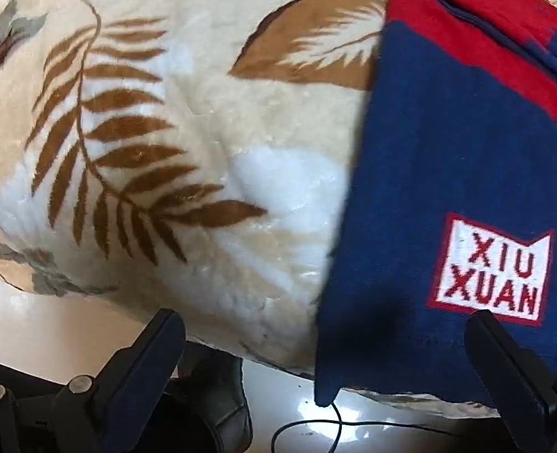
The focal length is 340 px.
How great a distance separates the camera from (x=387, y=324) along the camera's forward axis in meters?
0.141

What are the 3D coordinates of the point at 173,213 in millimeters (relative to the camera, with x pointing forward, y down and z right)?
(153, -5, -49)

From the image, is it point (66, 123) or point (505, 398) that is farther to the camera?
point (66, 123)

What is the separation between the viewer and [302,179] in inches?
6.00

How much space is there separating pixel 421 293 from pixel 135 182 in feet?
0.466

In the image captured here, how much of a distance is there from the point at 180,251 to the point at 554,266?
203 millimetres

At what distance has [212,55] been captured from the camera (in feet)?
0.549

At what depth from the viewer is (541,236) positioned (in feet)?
0.495

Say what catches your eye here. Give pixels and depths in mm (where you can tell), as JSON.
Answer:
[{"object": "thin black cable", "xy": [317, 439]}, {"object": "leaf-print blanket", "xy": [145, 67], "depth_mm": 159}]

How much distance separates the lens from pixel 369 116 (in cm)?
15.7

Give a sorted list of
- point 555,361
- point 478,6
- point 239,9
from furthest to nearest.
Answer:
point 478,6 → point 239,9 → point 555,361

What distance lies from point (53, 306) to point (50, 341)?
0.240 feet

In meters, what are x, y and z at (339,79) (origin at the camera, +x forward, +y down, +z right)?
(0.171, -0.080, 0.032)

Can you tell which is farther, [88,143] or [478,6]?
[478,6]

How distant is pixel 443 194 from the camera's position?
15.0 cm

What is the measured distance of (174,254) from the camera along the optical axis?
0.161 metres

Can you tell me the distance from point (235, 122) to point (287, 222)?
0.174 feet

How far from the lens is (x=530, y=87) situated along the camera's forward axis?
202 millimetres
